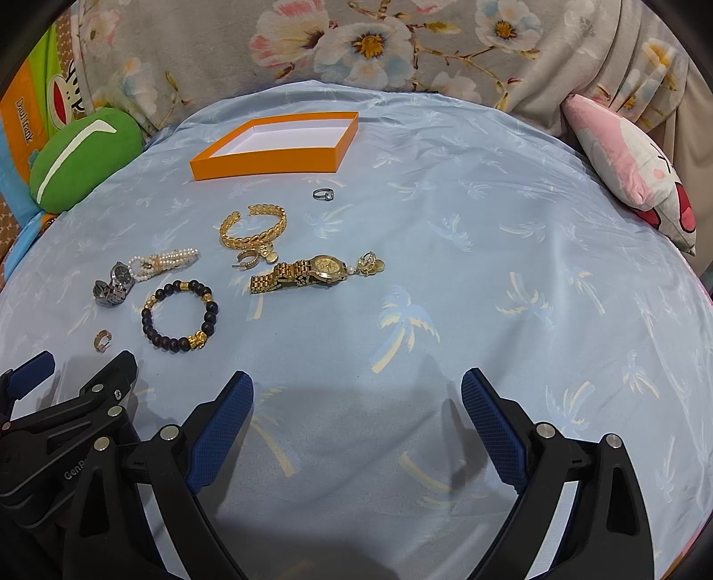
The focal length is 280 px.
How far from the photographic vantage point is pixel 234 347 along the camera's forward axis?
0.470 ft

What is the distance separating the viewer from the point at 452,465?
0.10 meters

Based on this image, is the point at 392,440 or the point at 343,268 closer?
the point at 392,440

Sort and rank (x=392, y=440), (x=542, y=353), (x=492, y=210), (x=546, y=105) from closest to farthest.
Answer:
(x=392, y=440) → (x=542, y=353) → (x=492, y=210) → (x=546, y=105)

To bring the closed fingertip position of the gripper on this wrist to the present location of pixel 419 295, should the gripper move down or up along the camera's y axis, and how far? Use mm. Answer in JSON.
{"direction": "up", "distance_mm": 39}

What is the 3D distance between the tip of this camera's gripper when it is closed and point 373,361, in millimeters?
13

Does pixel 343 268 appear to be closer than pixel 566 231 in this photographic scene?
Yes

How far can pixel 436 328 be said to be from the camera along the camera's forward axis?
153 mm

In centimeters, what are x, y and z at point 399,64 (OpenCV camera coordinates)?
(9.0, -52.4, 44.4)

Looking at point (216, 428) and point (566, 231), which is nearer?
point (216, 428)

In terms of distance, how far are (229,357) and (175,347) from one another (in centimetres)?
3.8

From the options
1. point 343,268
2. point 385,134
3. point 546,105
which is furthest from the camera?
point 546,105

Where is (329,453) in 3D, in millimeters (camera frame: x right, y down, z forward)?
(-13, 67, 107)

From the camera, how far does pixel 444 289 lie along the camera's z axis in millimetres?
173

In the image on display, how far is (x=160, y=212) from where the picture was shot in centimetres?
25.7

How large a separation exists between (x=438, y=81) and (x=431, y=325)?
0.63 meters

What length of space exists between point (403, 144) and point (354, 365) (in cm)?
34.8

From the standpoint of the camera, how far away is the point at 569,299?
6.49 inches

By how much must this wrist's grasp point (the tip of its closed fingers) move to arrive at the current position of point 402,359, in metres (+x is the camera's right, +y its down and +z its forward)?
(0.022, -0.006, 0.011)

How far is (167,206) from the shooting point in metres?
0.27

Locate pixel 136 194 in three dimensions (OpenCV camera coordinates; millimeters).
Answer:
(-358, -170, 312)

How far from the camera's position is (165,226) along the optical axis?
0.23 meters

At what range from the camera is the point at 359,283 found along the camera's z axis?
17.7 cm

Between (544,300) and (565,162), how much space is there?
0.49 m

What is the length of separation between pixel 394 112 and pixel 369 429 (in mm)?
523

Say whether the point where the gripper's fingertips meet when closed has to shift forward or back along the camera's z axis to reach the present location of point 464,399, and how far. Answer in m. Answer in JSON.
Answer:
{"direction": "back", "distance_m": 0.020}
